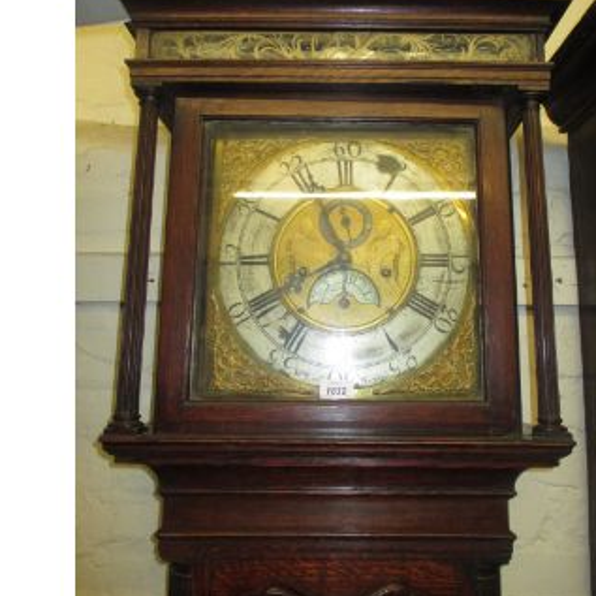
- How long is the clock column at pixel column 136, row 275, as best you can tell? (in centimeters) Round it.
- It comes to about 36 centimeters.
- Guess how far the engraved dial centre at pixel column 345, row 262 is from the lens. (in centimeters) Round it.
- Estimated at 102 centimeters.
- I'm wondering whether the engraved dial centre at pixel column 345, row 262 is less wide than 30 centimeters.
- Yes.
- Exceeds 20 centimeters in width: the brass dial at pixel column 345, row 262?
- Yes.
